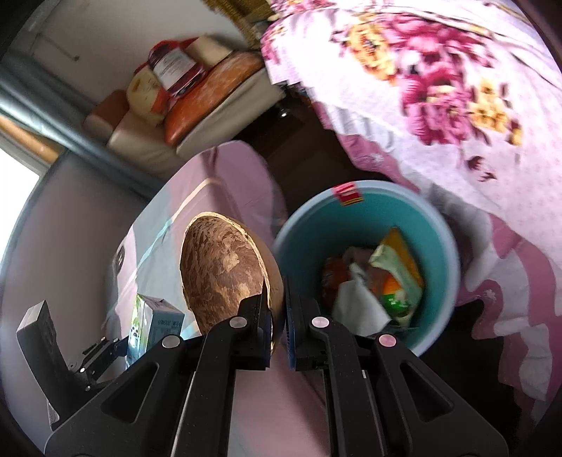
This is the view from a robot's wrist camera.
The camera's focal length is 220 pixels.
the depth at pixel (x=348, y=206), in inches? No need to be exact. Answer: 12 inches.
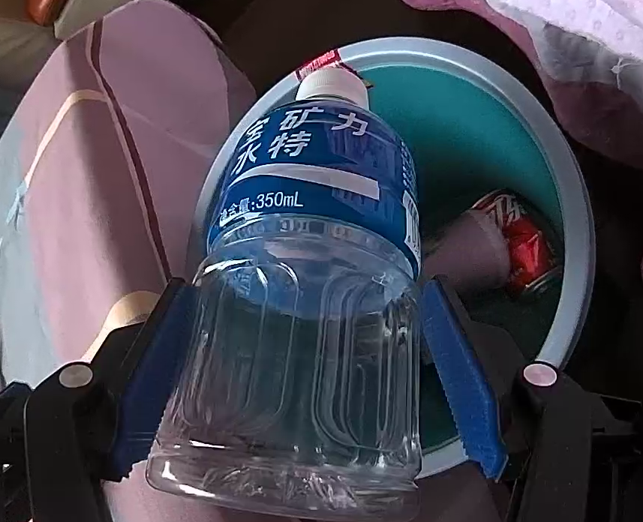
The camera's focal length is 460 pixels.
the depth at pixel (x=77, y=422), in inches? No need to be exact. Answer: 3 inches.
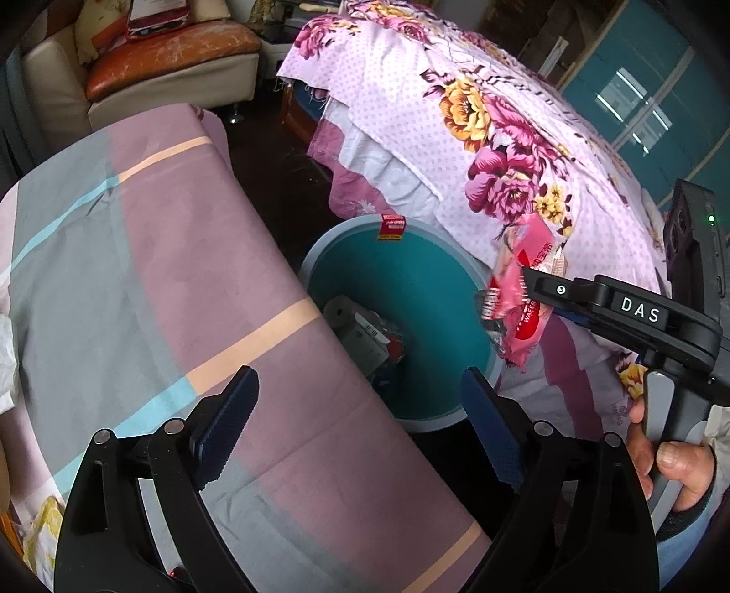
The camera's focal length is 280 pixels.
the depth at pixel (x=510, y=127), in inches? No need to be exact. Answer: 11 inches.
